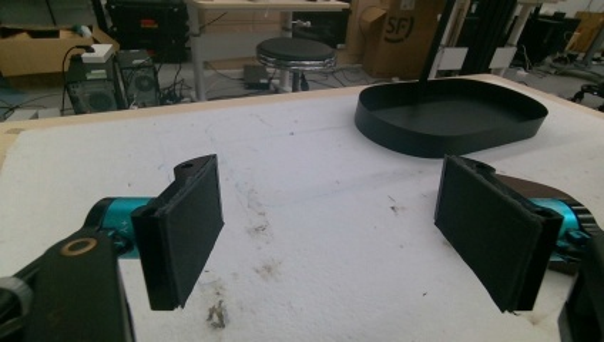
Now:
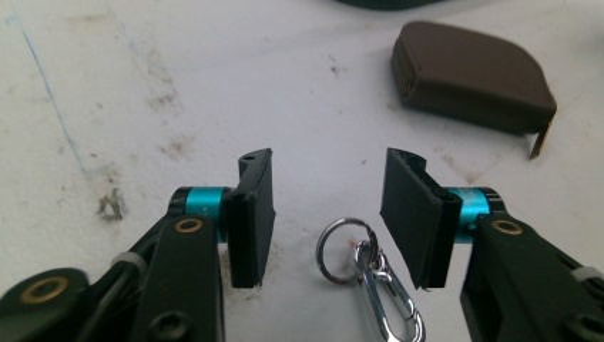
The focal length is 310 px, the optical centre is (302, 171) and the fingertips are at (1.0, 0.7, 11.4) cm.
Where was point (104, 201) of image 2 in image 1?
[212, 310]
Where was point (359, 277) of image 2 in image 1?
out of view
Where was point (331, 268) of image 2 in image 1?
out of view
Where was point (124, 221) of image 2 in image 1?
[226, 329]
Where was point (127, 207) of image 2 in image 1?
[229, 317]
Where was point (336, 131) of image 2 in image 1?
[398, 264]
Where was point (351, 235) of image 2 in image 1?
out of view
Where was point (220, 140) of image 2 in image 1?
[301, 265]
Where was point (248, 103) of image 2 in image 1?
[323, 235]
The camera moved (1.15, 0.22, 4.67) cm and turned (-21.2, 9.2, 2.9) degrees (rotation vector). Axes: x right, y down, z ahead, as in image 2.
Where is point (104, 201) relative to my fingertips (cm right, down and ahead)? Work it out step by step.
In image 1: (212, 310)
Lens distortion: small
Corrected for the turn = (212, 310) rotated by (21.2, -9.2, -2.9) degrees = (170, 196)
Disparity in x = 170 - 104 = 66 px
Pixels from centre = 170 - 302 = -132 px
Depth = (focal length * move right - pixels from centre * move ahead) / disparity = (310 * 1.15 - (-132) * 4.67) / 66 = (356.5 - (-616.44)) / 66 = 972.94 / 66 = 14.7 cm
Right of the camera = (x - centre x) * depth / focal length = (104 - 302) * 14.7 / 310 = -9.4 cm
Down from the camera = (y - centre y) * depth / focal length = (201 - 171) * 14.7 / 310 = 1.4 cm
Offset = (right, down, depth) - fingertips = (-9.4, 1.4, 14.7) - (1.0, 0.7, 11.4) = (-10.4, 0.7, 3.3) cm
Between the fingers? no
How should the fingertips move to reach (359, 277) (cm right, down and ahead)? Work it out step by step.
In image 1: out of view, so can't triangulate
Depth by eye: about 14.4 cm
Right of the camera = (x - centre x) * depth / focal length = (359 - 302) * 14.4 / 310 = 2.6 cm
Down from the camera = (y - centre y) * depth / focal length = (277 - 171) * 14.4 / 310 = 4.9 cm
Offset = (right, down, depth) - fingertips = (2.6, 4.9, 14.4) - (1.0, 0.7, 11.4) = (1.6, 4.2, 3.0) cm
Between the fingers? no
